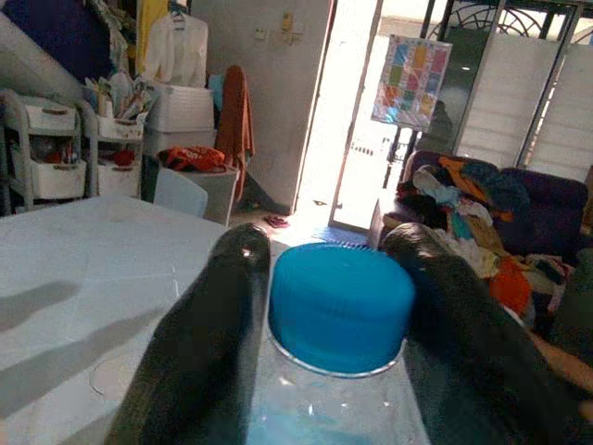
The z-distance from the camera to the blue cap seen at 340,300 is 7.0 centimetres.
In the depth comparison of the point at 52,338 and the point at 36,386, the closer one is the point at 36,386.
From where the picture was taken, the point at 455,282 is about 7.3 centimetres away.
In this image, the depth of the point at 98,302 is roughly 40.5 centimetres.
